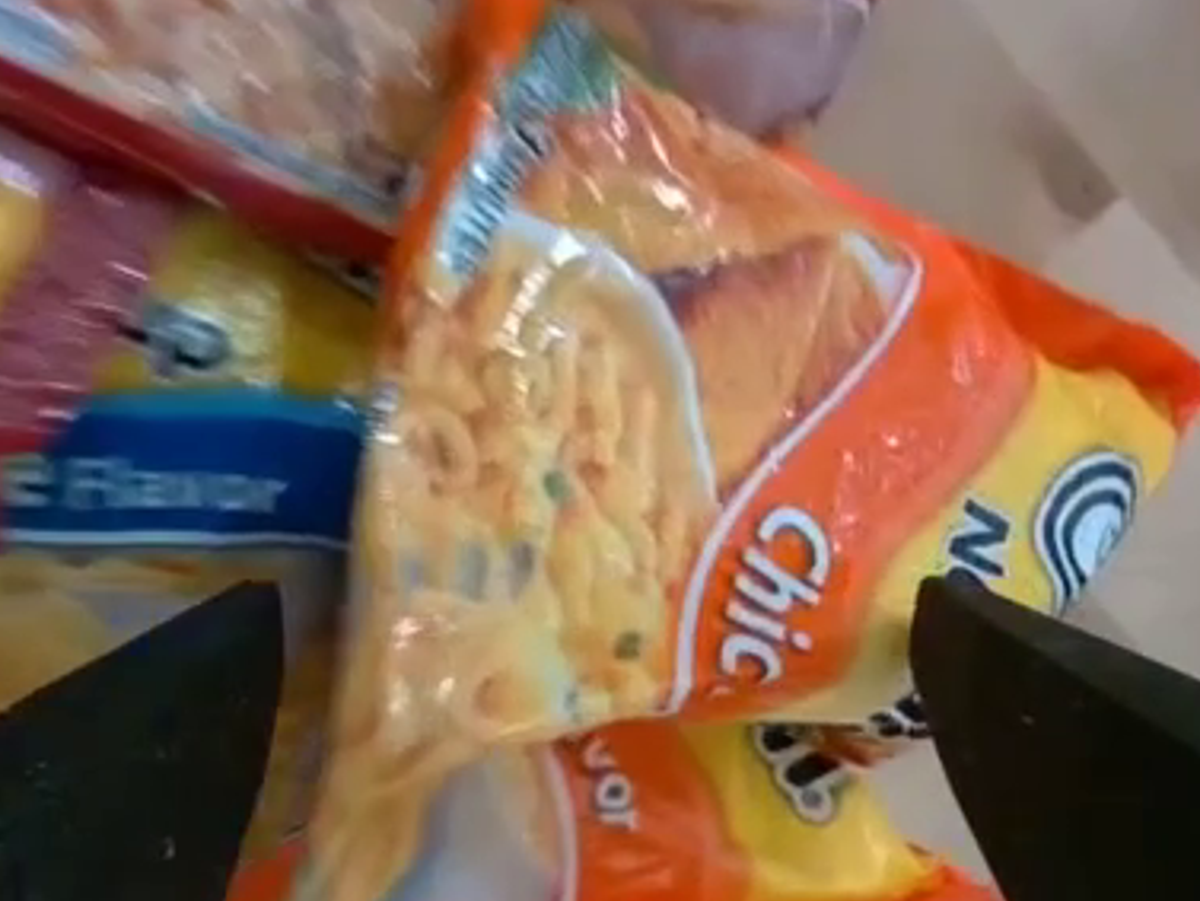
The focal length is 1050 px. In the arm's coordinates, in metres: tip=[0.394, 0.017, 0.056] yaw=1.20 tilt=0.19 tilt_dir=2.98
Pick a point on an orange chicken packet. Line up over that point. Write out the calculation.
Orange chicken packet: at (692, 530)
Where the gripper would land: (627, 640)
Gap right in the image: about 0.006 m
Gap up in the image: about 0.012 m
Image right, in the arm's axes = (cos(yaw), sin(yaw)) = (cos(1.20), sin(1.20)) = (0.362, 0.932)
Image up, in the arm's axes = (-sin(yaw), cos(yaw)) = (-0.932, 0.362)
Move = gap right * image right + gap up * image up = 0.006 * (0.362, 0.932) + 0.012 * (-0.932, 0.362) = (-0.009, 0.010) m
Target = tip + move = (0.394, 0.017) + (-0.009, 0.010) = (0.385, 0.027) m
Distance to move = sqrt((-0.009)^2 + 0.010^2) = 0.013 m
Lined up before the move (within 0.02 m)? 0.013 < 0.02, so yes
